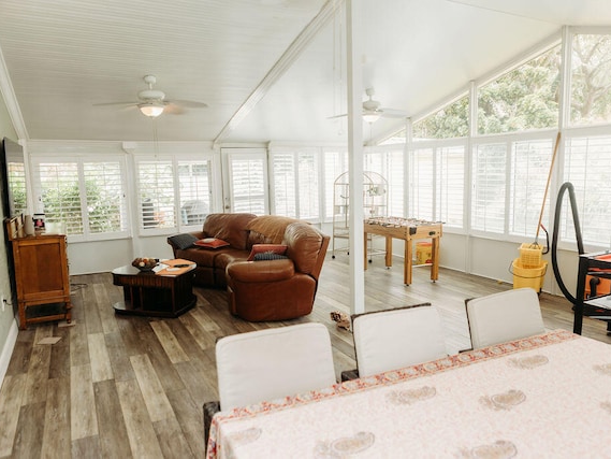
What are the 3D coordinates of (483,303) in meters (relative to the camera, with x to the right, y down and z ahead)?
(0.84, 0.35, 2.04)

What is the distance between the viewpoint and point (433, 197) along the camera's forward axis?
6675mm

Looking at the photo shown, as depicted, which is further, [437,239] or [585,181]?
[437,239]

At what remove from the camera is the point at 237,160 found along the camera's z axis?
7521 millimetres

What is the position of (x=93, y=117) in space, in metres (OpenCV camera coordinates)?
(-2.75, -1.45, 5.79)

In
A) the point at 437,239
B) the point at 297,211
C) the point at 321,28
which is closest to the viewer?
the point at 321,28

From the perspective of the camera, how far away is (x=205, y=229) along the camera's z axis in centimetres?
666

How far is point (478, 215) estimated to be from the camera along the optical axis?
600cm

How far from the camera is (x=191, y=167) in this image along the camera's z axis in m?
7.21

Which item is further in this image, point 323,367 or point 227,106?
point 227,106

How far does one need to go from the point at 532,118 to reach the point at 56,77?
5.35 meters

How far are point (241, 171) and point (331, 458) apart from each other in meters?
6.69

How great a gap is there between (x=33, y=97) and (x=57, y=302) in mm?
2315

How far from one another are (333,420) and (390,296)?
396cm

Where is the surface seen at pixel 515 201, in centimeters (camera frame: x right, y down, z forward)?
(264, -35, 546)

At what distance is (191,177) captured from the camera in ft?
23.7

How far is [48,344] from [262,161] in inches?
181

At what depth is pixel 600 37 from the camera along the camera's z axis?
4476mm

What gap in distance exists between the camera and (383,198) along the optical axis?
7.77m

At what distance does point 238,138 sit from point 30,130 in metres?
2.91

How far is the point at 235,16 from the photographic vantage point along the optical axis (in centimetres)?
382

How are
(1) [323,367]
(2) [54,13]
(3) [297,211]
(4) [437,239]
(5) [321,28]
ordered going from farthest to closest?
1. (3) [297,211]
2. (4) [437,239]
3. (5) [321,28]
4. (2) [54,13]
5. (1) [323,367]
